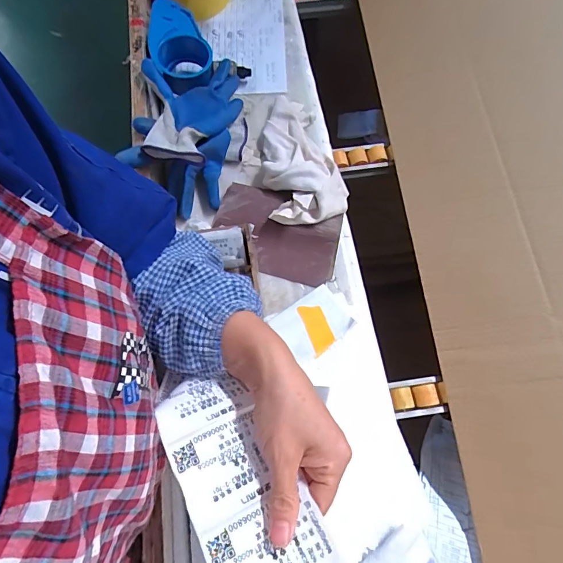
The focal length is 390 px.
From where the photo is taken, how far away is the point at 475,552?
0.43 metres

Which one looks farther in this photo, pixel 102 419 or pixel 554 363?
pixel 554 363

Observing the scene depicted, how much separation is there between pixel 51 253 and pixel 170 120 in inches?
12.14

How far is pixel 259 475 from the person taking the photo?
0.942ft

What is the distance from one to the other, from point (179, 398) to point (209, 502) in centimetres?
7.8

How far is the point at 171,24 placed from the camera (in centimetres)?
55.1

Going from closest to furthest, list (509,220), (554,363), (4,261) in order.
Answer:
(4,261)
(554,363)
(509,220)

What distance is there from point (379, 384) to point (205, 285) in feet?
0.74

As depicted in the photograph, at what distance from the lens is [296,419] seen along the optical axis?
0.911ft

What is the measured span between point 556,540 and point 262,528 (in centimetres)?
33.4

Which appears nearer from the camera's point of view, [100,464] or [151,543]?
[100,464]

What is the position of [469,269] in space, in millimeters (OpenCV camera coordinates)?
(240, -16, 508)

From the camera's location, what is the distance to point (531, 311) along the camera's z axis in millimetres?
466

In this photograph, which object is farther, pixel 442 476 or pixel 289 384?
pixel 442 476

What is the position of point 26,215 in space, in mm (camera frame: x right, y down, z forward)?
(-125, -32, 191)

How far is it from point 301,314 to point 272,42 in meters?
0.44

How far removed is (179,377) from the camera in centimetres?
37.0

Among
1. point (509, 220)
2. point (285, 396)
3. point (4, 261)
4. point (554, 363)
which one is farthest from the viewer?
point (509, 220)

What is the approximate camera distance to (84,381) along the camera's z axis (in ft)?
0.71

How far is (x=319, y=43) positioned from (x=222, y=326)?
0.69 m

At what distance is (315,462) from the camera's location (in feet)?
0.91

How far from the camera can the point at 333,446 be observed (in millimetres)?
278

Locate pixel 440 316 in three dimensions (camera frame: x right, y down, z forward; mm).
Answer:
(198, 44, 497)
